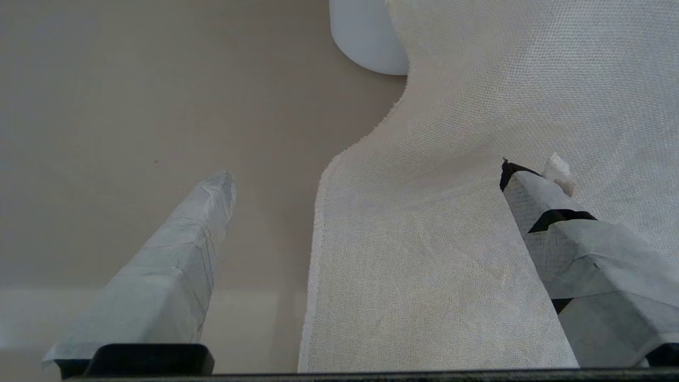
Q: whats closer to the camera point <507, 35> or point <416, 261>
A: Point <507, 35> is closer.
Q: I'd like the distance from the camera to the white cloth at <451, 239>. No need to be exact.
A: Roughly 23 cm from the viewpoint.
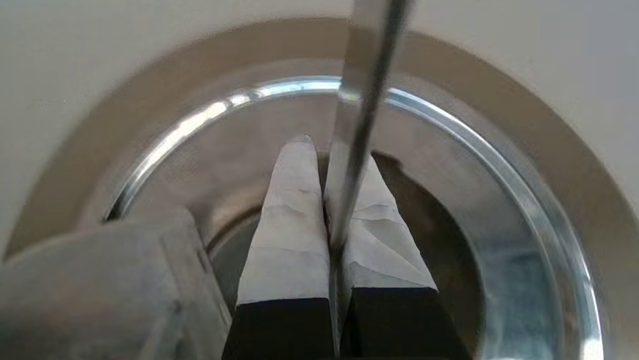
Q: whats closer to the camera point <168, 234> or point <445, 202>
A: Point <168, 234> is closer.
Q: I'd like the distance from the camera to point <428, 98>. No need to be exact.
A: Roughly 24 cm from the viewpoint.
